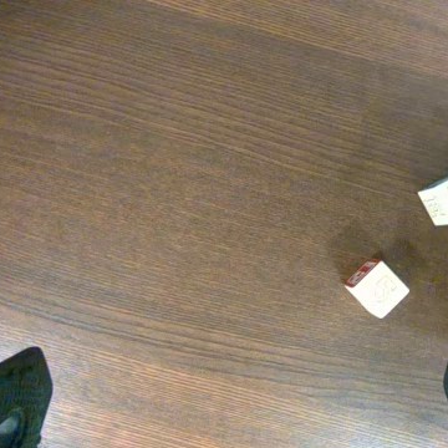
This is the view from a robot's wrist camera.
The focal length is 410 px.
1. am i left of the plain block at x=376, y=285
Yes
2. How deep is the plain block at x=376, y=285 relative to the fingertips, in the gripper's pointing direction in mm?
173
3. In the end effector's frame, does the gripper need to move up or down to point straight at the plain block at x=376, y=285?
down
